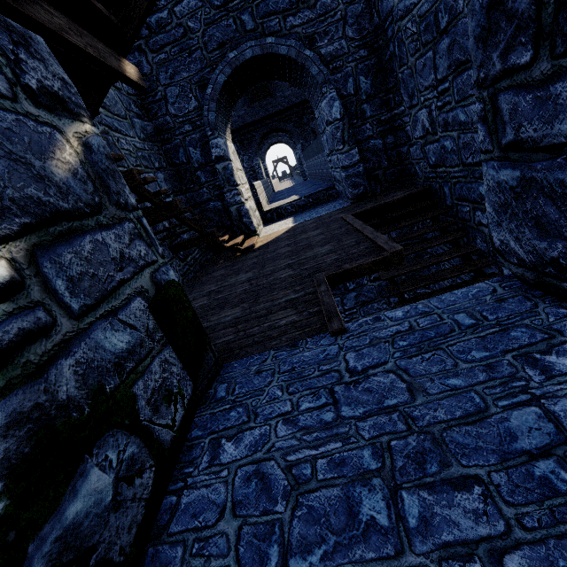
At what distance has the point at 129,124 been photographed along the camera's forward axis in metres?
6.27

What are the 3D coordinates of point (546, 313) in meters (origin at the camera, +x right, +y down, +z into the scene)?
(1.79, 0.20, 1.93)

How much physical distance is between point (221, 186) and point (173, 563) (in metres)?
7.63

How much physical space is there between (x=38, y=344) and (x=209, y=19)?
836cm

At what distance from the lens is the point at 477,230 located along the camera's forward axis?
5.43 metres

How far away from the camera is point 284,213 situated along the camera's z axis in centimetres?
1015

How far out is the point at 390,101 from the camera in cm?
704

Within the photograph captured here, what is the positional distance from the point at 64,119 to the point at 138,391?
1830mm

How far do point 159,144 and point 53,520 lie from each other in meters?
8.05

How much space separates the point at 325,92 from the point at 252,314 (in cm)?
629

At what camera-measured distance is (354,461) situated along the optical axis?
1.47 meters

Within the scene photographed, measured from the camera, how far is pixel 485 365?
1723mm

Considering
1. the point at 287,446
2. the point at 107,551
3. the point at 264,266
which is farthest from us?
the point at 264,266

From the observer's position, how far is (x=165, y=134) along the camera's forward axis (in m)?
7.40

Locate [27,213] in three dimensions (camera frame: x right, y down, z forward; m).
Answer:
(-1.26, -0.35, 1.39)

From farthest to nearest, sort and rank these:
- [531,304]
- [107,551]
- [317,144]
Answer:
[317,144]
[531,304]
[107,551]

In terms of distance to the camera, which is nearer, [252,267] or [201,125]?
[252,267]

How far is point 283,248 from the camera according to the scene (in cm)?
612

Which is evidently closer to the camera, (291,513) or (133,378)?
(291,513)

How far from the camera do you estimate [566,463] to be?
1.16 metres

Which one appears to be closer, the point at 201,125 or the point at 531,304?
the point at 531,304

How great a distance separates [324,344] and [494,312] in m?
1.32

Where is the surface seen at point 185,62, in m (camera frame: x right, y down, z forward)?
(-2.38, -5.37, 6.88)
